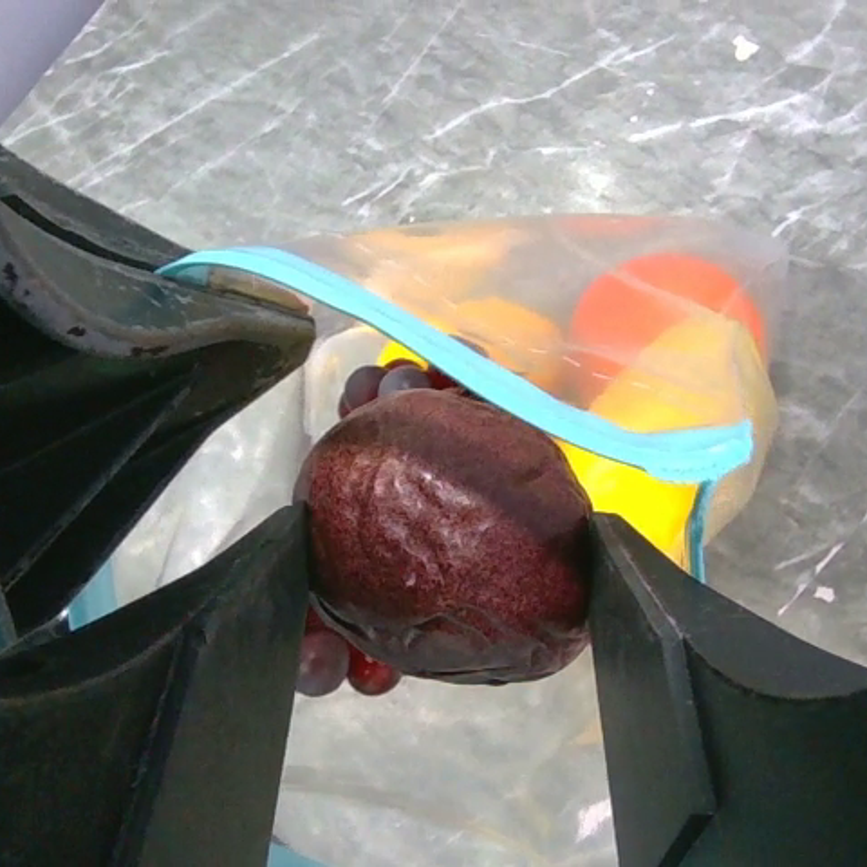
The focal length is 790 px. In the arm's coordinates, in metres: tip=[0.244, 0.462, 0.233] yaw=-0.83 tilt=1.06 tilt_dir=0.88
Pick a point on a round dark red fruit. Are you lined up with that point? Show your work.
Round dark red fruit: pixel (441, 495)
Spot straight below the gripper: (455, 528)
Error right in the picture ≈ 0.001 m
Error up in the picture ≈ 0.004 m
Picture right, in the arm's axes = (cos(yaw), sin(yaw)) = (cos(-0.83), sin(-0.83)) = (0.675, -0.738)
Picture up, in the arm's axes = (-sin(yaw), cos(yaw)) = (0.738, 0.675)
Move = error right · picture right + error up · picture up = 0.001 · (0.675, -0.738) + 0.004 · (0.738, 0.675) = (0.004, 0.002) m
New position = tip + move = (0.244, 0.462) + (0.004, 0.002) = (0.248, 0.464) m
Length of the move = √(0.004² + 0.002²) = 0.004 m
Lined up (within 0.02 m)? 0.004 < 0.02, so yes
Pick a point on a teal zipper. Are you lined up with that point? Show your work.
Teal zipper: pixel (643, 452)
Spot straight below the gripper: (455, 528)
Error right in the picture ≈ 0.035 m
Error up in the picture ≈ 0.016 m
Picture right, in the arm's axes = (cos(yaw), sin(yaw)) = (cos(-0.83), sin(-0.83)) = (0.675, -0.738)
Picture up, in the arm's axes = (-sin(yaw), cos(yaw)) = (0.738, 0.675)
Move = error right · picture right + error up · picture up = 0.035 · (0.675, -0.738) + 0.016 · (0.738, 0.675) = (0.035, -0.015) m
New position = tip + move = (0.244, 0.462) + (0.035, -0.015) = (0.279, 0.447) m
Length of the move = √(0.035² + (-0.015)²) = 0.038 m
Lined up (within 0.02 m)? 0.038 ≥ 0.02, so no
